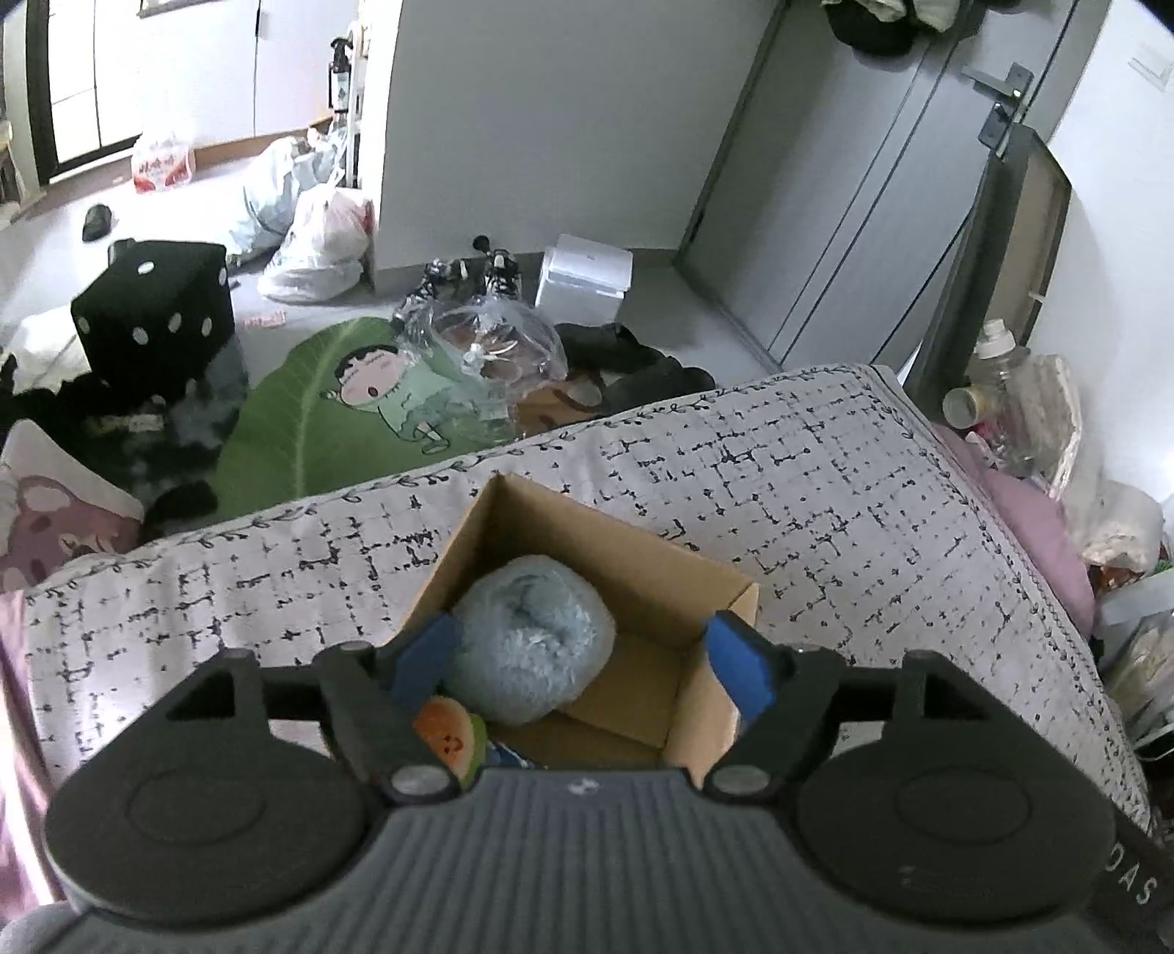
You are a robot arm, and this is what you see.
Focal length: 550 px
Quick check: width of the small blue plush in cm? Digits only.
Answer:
7.4
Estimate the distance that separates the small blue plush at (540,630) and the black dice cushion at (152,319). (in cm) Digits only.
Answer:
95.7
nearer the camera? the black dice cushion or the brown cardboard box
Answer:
brown cardboard box
